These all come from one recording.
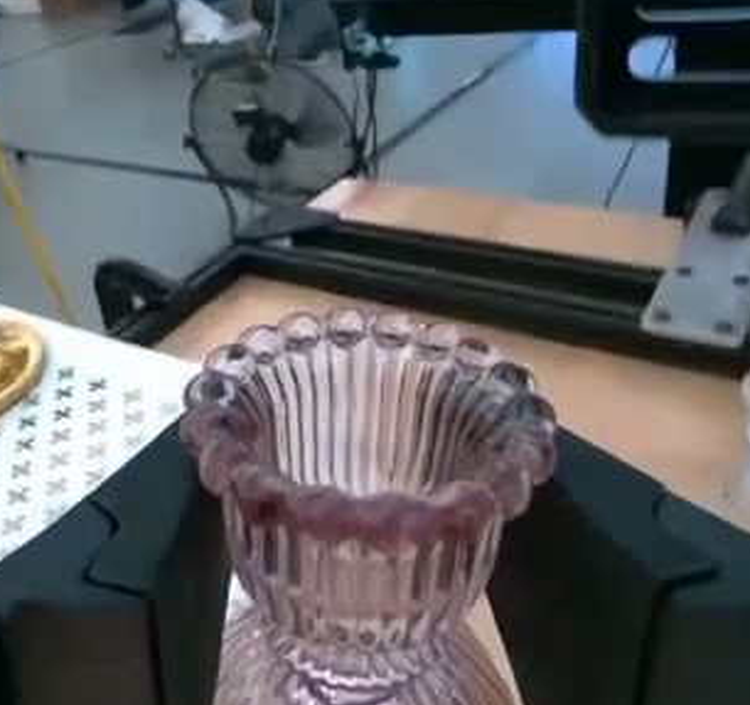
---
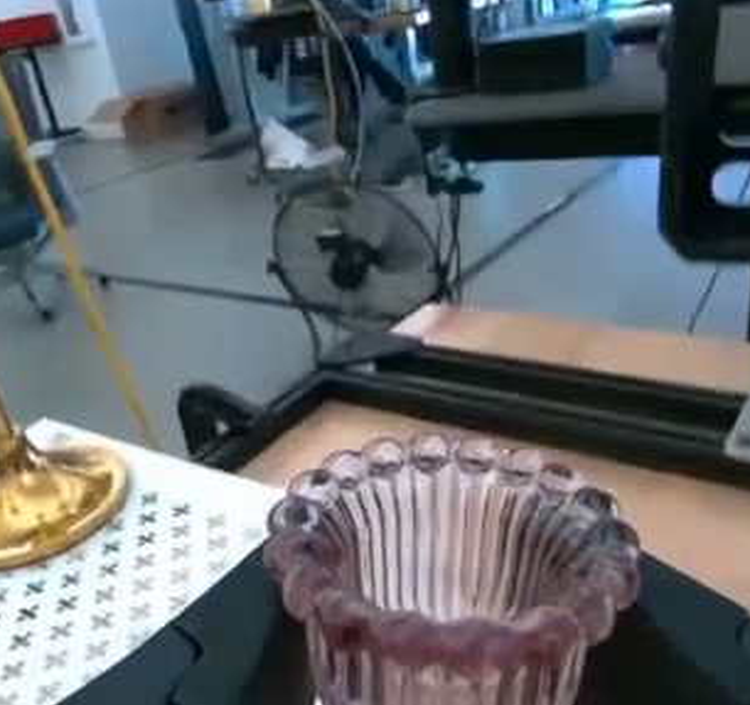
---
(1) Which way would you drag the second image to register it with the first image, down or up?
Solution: Up
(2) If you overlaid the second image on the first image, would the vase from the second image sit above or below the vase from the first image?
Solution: Below
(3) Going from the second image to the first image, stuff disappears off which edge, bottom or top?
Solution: Top
